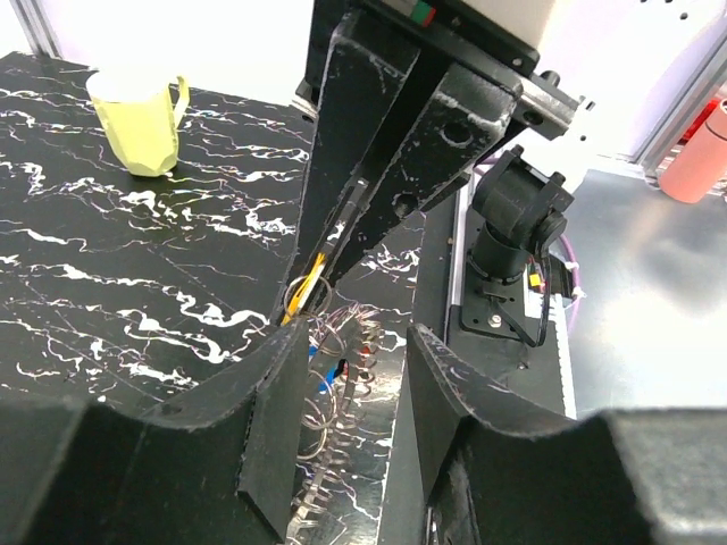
Q: If I'm looking through this camera, how far away is the spot at pixel x=177, y=160? Measure in centimeters. Digits only.
A: 59.0
Q: If I'm looking through this camera, how far away is the spot at pixel x=671, y=123? Measure in centimeters. Digits only.
A: 65.4
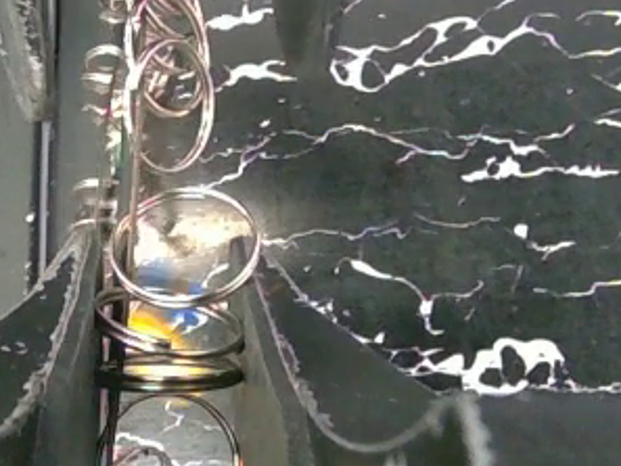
Q: If I'm looking through this camera, how far away is the spot at pixel x=496, y=431? Measure in centimeters. Digits only.
A: 3.7
Q: If I'm looking through this camera, how far away is the spot at pixel x=511, y=63? Measure in centimeters. Digits only.
A: 42.5
